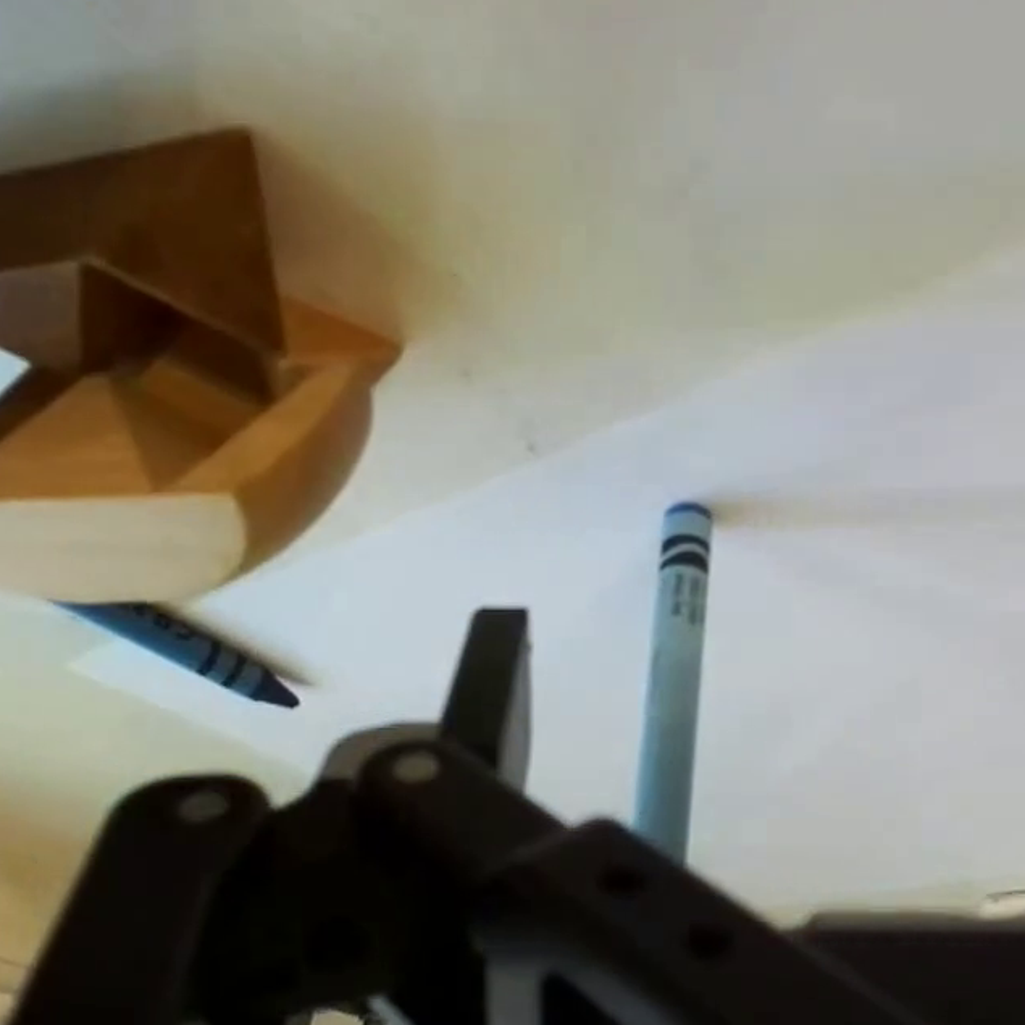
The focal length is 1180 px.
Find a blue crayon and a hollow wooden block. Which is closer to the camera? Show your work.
Blue crayon: at (228, 661), depth ≈ 26.8 cm
Hollow wooden block: at (155, 454), depth ≈ 14.7 cm
Depths: 14.7 < 26.8
Answer: hollow wooden block
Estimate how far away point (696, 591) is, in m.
0.198
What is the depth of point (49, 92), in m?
0.148
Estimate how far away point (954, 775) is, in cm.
28.1
